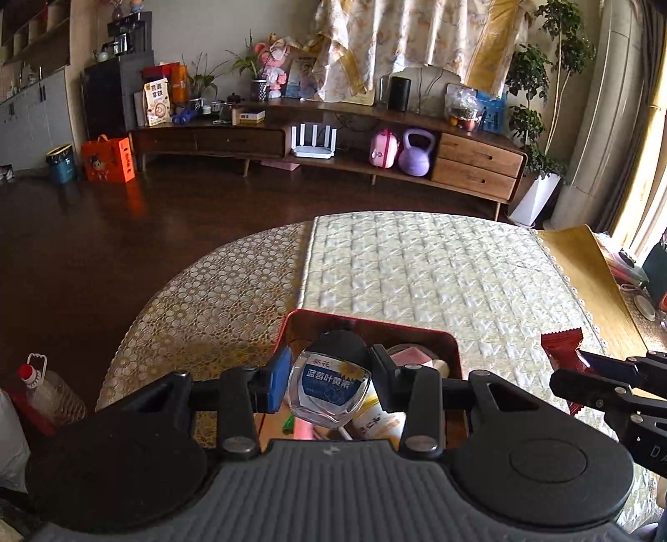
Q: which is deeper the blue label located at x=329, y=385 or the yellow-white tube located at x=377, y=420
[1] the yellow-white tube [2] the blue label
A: [1] the yellow-white tube
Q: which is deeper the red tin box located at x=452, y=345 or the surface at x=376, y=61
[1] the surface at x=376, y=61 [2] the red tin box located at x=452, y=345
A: [1] the surface at x=376, y=61
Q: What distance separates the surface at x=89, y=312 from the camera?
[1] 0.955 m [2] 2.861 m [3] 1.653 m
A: [1] 0.955 m
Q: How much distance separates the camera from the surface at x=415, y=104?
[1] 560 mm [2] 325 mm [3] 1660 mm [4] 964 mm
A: [3] 1660 mm
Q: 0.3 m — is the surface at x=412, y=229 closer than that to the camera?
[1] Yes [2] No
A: [2] No
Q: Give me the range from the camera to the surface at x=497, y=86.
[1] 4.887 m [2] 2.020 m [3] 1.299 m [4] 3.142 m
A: [3] 1.299 m
